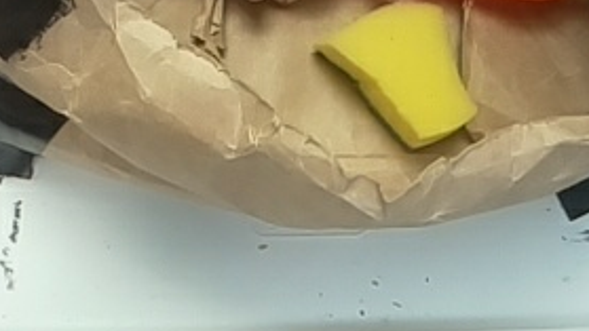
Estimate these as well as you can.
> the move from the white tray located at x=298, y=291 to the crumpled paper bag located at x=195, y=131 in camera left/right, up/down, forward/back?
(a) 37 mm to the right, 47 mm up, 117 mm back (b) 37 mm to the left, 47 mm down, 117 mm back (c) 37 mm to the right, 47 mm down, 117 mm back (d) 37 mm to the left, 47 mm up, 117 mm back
d
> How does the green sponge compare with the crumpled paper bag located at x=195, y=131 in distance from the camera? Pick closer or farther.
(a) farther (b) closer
a
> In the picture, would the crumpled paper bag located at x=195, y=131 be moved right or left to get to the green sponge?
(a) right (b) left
a
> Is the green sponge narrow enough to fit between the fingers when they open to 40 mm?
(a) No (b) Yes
a
